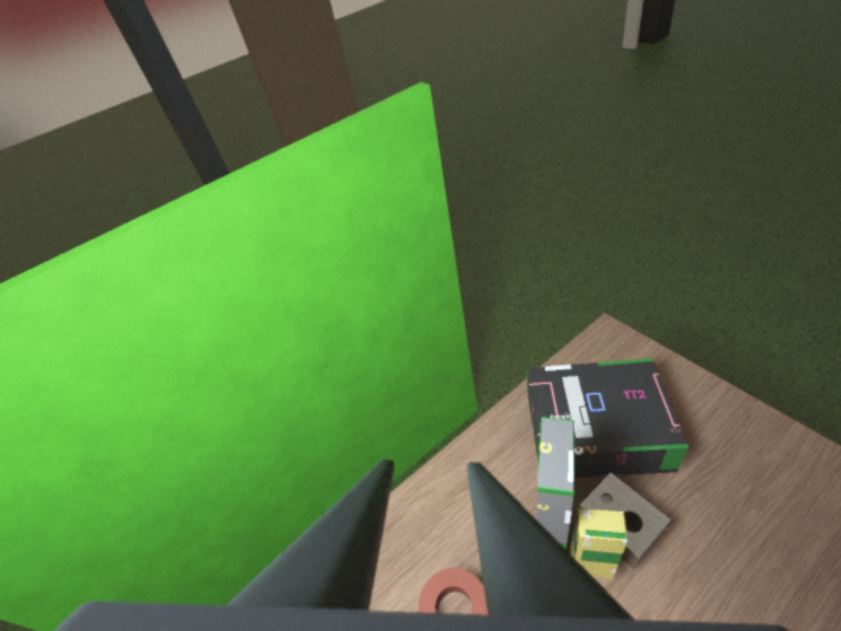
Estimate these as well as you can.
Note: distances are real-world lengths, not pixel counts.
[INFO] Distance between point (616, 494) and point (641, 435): 6 centimetres
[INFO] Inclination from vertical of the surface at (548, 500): 0°
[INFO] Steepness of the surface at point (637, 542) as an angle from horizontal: 0°
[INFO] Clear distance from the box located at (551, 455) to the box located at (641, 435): 3 centimetres
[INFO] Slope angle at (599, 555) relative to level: 90°
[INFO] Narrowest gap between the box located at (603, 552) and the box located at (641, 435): 7 centimetres
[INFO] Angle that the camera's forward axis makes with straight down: 45°
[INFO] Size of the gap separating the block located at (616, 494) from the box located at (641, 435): 1 centimetre
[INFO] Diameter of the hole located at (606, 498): 1 centimetre
